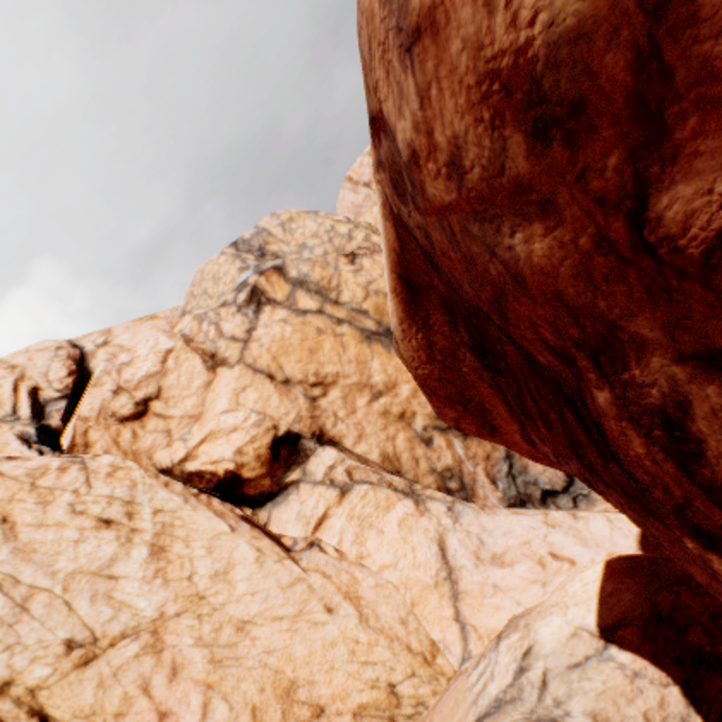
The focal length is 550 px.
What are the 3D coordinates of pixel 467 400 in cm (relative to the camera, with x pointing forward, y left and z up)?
(541, -103, -41)

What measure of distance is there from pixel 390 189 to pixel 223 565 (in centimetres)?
1569

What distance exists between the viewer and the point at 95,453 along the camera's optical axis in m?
21.8

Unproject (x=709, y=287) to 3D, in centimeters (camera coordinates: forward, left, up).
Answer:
(186, -112, 23)

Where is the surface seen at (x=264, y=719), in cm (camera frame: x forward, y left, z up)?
(1227, 233, -868)

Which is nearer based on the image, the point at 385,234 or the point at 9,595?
the point at 385,234

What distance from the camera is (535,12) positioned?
1.73 m

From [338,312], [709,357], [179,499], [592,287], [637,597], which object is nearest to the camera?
[709,357]

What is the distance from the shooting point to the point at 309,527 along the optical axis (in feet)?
64.0

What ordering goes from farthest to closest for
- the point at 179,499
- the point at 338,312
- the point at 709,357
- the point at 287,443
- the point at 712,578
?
the point at 338,312
the point at 287,443
the point at 179,499
the point at 712,578
the point at 709,357

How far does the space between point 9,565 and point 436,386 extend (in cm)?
1535

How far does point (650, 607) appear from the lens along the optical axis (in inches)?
388

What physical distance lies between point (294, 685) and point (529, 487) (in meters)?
14.4

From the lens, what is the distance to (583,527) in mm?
15852

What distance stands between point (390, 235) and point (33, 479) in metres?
18.3

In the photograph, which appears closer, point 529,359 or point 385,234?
point 529,359

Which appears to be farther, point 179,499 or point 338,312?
point 338,312

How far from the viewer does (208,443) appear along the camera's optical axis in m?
21.1

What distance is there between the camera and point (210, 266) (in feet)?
96.4

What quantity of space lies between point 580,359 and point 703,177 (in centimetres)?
123

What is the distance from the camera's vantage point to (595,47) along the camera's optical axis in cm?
164

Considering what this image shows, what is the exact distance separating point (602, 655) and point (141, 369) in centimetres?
2054

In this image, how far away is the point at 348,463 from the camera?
66.3ft
